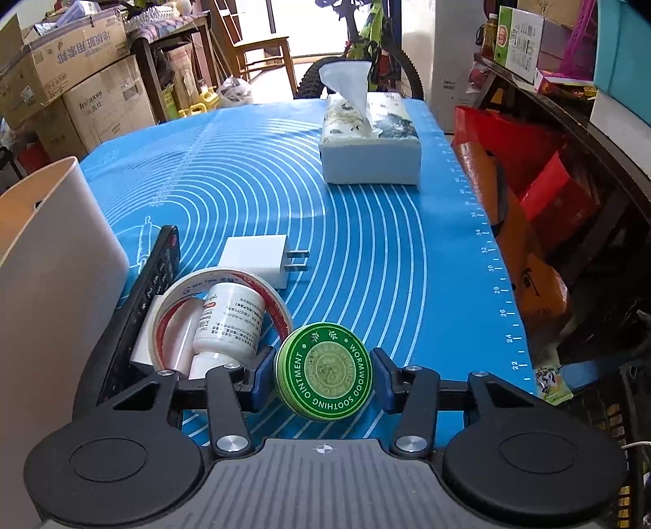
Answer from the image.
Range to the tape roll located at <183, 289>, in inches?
6.7in.

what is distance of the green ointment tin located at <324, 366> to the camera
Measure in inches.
5.0in.

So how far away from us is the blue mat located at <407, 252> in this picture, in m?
0.231m.

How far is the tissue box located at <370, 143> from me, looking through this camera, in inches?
9.8in.

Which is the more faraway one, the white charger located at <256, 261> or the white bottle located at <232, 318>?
The white charger.

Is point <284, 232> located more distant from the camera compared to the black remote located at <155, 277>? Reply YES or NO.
YES.

